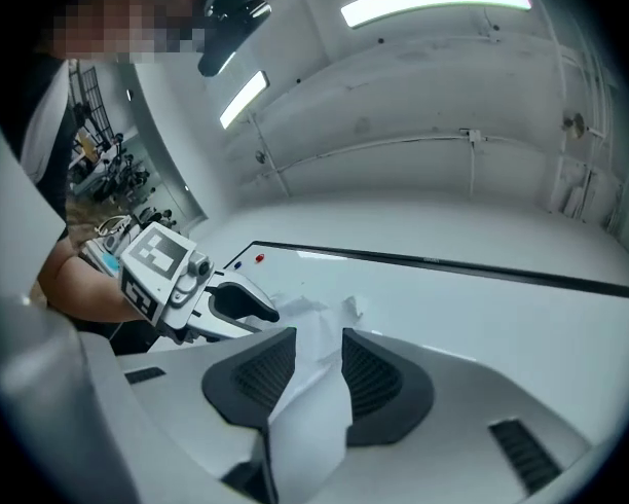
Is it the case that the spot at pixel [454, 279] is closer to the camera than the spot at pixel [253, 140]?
Yes.
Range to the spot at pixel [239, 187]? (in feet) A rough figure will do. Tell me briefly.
11 ft.
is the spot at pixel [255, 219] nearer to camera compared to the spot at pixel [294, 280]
No.
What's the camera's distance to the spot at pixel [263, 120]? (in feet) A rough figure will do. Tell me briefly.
6 ft.
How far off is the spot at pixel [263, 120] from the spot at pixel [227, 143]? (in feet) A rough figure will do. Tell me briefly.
Best guess: 4 ft.
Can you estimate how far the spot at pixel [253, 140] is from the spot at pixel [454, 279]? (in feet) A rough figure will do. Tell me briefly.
10 ft or so.
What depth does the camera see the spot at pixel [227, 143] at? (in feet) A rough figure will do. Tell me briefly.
8 ft or so.
